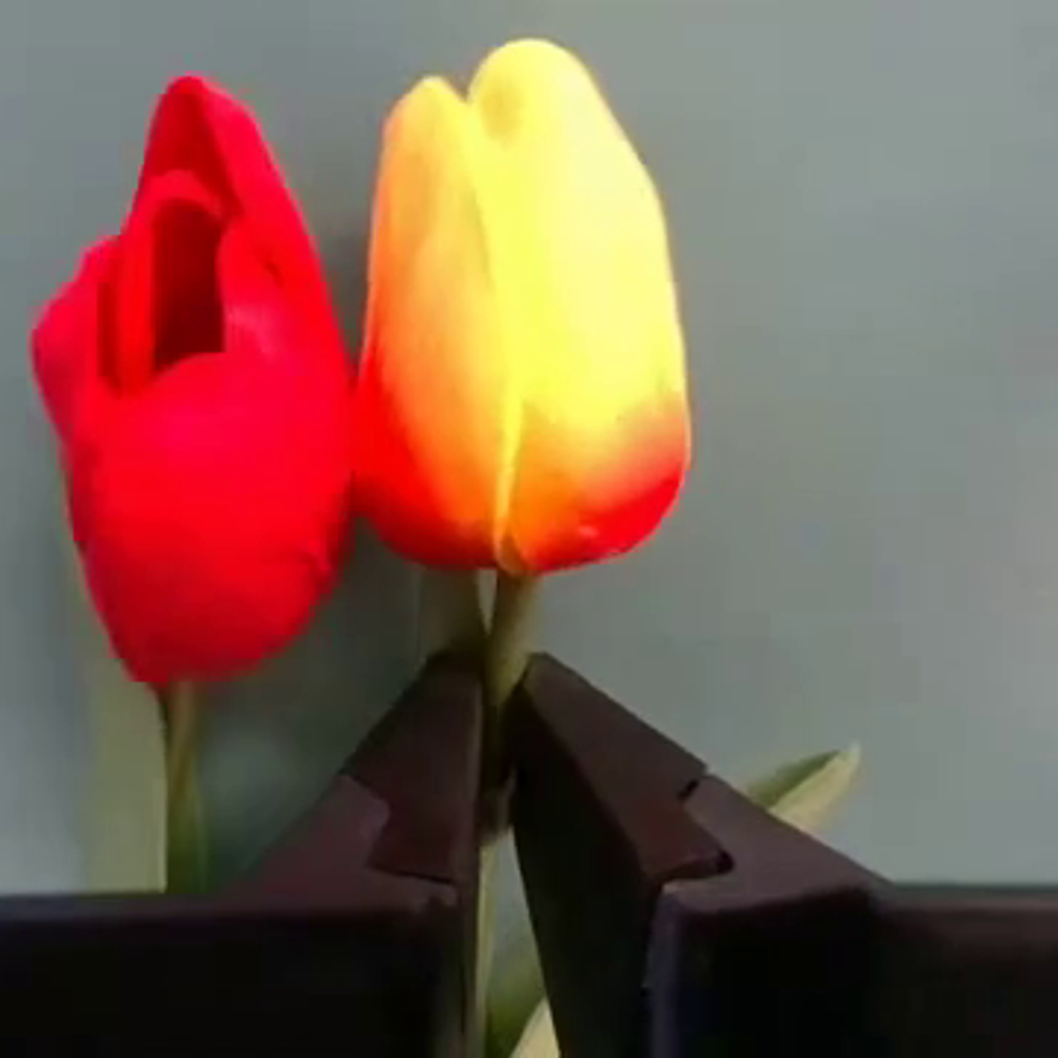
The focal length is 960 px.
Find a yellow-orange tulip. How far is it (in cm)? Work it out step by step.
Position in the image: (521, 310)
Edges: (368, 307), (677, 307)
Apparent size = 677 - 368 = 309 px
Actual size: about 2.6 cm
Distance = focal length * actual size / apparent size = 960 * 2.6 / 309 = 8.1 cm
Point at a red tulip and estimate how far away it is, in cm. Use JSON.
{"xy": [198, 383], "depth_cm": 7.8}
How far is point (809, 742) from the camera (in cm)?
12.6
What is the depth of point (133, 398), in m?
0.079
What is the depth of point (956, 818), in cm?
13.1
